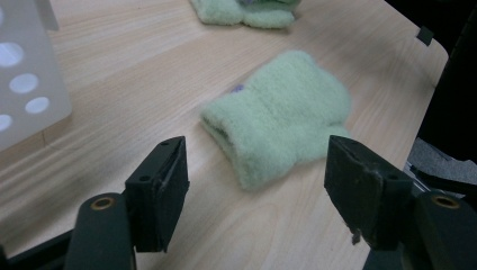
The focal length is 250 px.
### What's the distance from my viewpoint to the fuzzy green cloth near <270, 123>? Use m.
The range from the camera to the fuzzy green cloth near <270, 123> is 0.149 m.

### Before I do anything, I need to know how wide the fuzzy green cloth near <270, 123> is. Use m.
A gripper closing on the fuzzy green cloth near <270, 123> needs an opening of about 0.067 m.

